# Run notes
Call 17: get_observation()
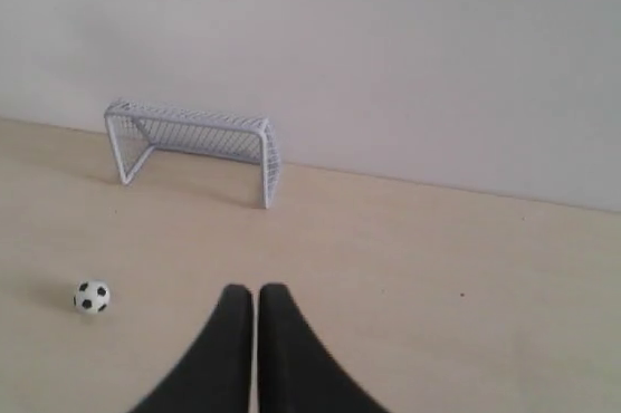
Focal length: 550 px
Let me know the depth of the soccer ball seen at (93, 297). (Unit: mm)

558

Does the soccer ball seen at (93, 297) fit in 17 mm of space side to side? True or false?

false

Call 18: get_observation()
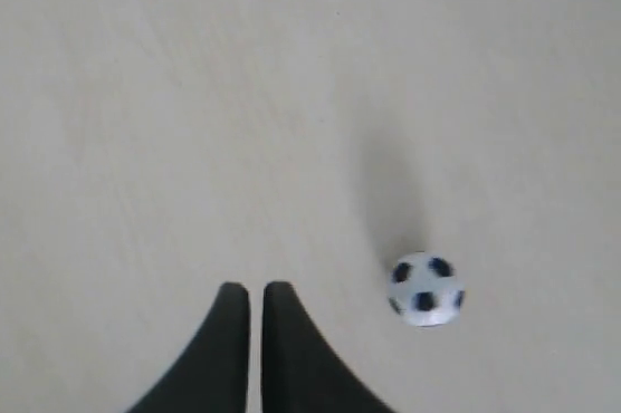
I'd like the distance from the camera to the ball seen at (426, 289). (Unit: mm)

267

